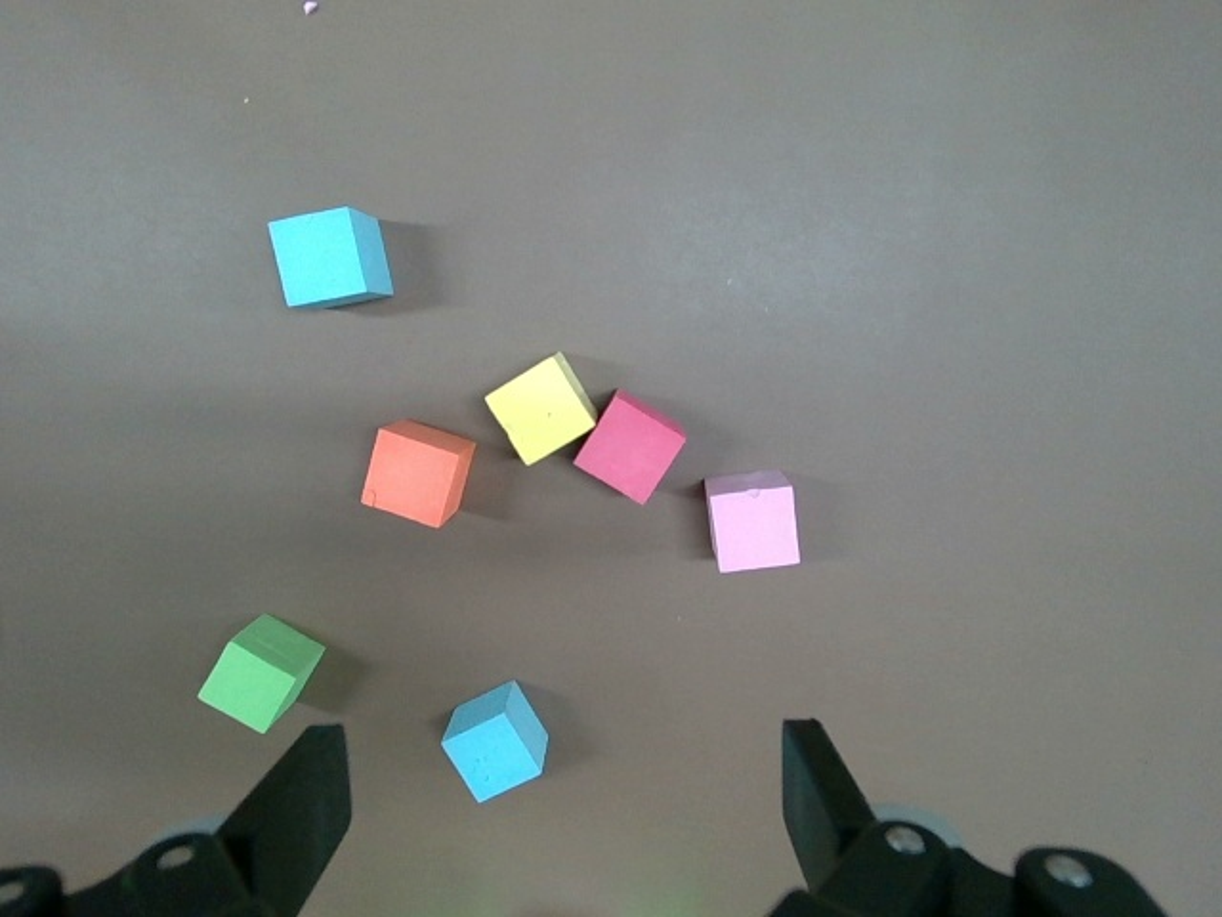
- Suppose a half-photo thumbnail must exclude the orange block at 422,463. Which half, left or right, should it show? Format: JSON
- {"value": "right"}
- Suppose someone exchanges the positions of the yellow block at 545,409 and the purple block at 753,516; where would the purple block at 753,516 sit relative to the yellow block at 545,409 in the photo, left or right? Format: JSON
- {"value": "left"}
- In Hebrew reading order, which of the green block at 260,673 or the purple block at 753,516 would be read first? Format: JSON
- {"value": "the purple block"}
